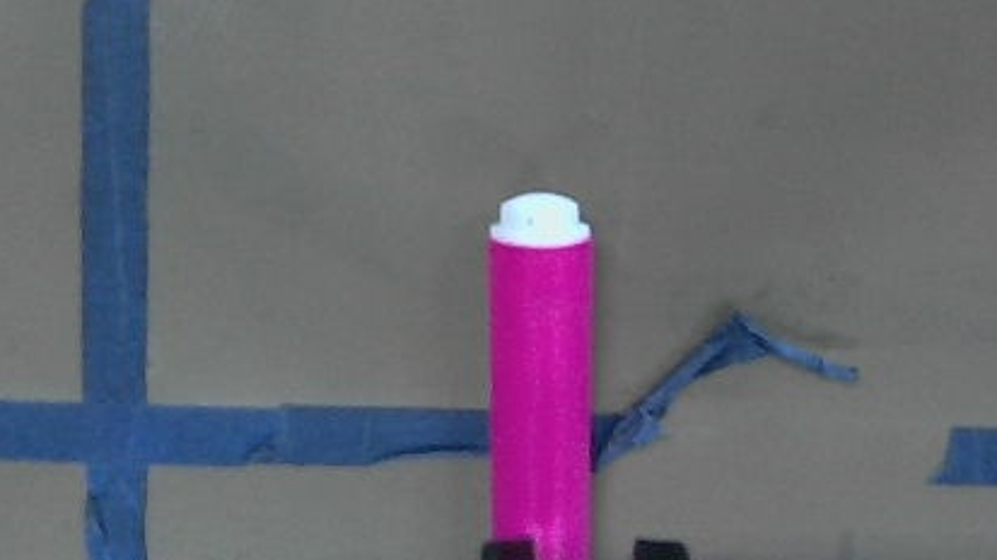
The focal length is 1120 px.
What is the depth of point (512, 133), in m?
0.174
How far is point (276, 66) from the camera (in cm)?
17.1
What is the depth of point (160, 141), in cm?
17.2
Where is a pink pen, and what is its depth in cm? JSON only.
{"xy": [541, 247], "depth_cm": 16.6}
